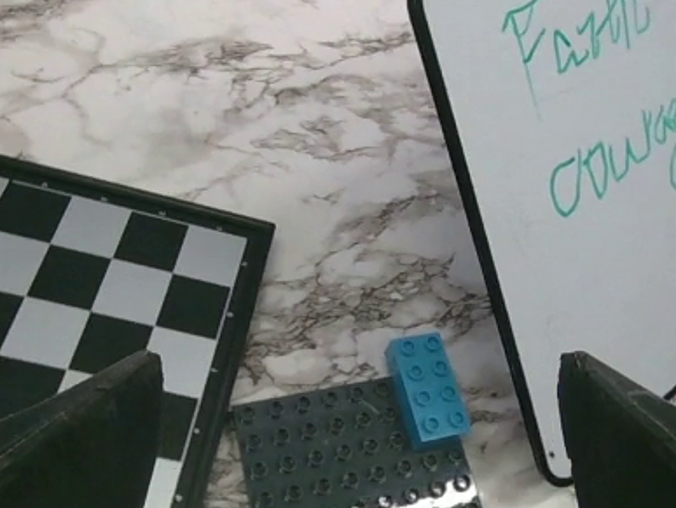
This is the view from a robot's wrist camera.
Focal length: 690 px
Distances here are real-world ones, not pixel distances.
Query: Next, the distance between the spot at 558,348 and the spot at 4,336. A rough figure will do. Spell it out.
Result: Thirty centimetres.
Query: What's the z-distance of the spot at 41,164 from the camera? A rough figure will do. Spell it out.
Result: Forty-four centimetres.
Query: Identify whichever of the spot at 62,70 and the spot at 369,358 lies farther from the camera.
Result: The spot at 62,70.
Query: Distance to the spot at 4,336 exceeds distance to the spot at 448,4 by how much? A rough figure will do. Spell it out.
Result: Eight centimetres.
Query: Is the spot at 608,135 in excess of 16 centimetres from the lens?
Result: Yes.
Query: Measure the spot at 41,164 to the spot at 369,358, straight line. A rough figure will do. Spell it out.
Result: Twenty-four centimetres.
